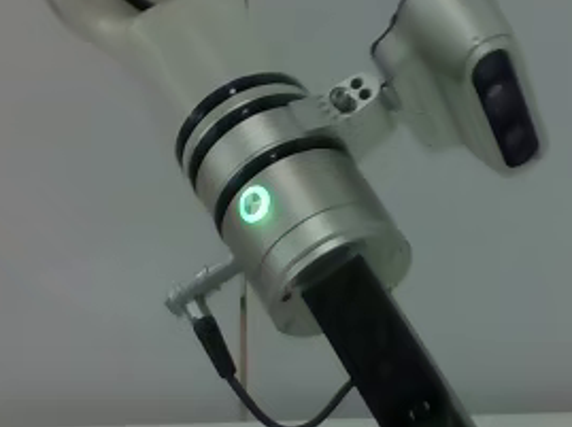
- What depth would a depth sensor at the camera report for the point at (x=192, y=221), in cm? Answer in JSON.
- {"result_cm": 74.1}
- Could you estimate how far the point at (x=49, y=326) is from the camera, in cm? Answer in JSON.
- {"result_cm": 74.8}
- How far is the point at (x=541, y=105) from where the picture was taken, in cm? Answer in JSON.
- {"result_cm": 74.8}
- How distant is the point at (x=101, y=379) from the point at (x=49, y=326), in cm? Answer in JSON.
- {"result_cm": 4.3}
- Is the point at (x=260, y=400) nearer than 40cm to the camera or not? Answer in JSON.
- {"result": false}
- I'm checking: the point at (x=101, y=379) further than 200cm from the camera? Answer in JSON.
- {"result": false}
